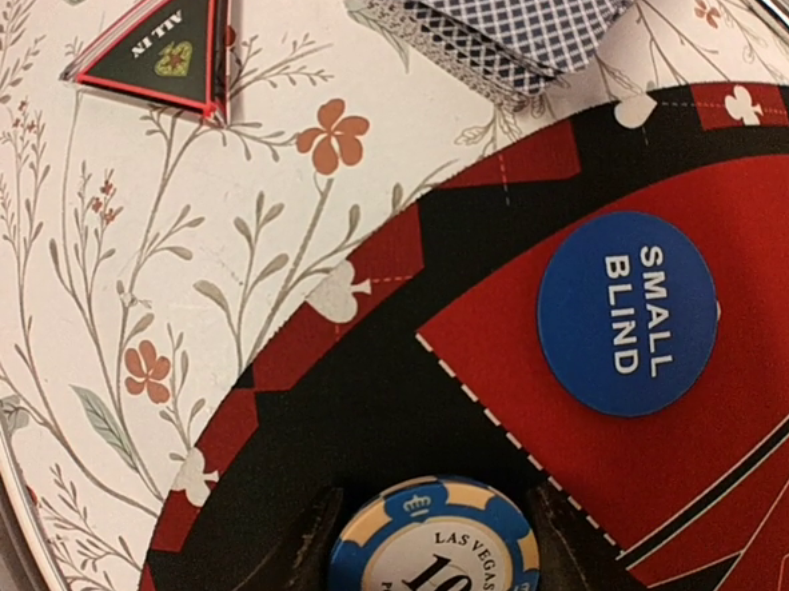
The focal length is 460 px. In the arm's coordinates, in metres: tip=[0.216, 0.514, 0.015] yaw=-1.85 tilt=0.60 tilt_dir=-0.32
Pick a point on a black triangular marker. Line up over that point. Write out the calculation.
Black triangular marker: at (162, 55)
Going straight down, the gripper lands at: (435, 505)
Offset right in the image ≈ -0.078 m
Offset up in the image ≈ 0.118 m
Image right, in the arm's axes = (cos(yaw), sin(yaw)) = (cos(-1.85), sin(-1.85)) = (-0.276, -0.961)
Image up, in the arm's axes = (-sin(yaw), cos(yaw)) = (0.961, -0.276)
Move = offset right × image right + offset up × image up = -0.078 × (-0.276, -0.961) + 0.118 × (0.961, -0.276) = (0.135, 0.042) m
Target = tip + move = (0.216, 0.514) + (0.135, 0.042) = (0.351, 0.556) m
Length of the move = √(0.135² + 0.042²) = 0.141 m
Lined up already (within 0.02 m)? 0.141 ≥ 0.02, so no
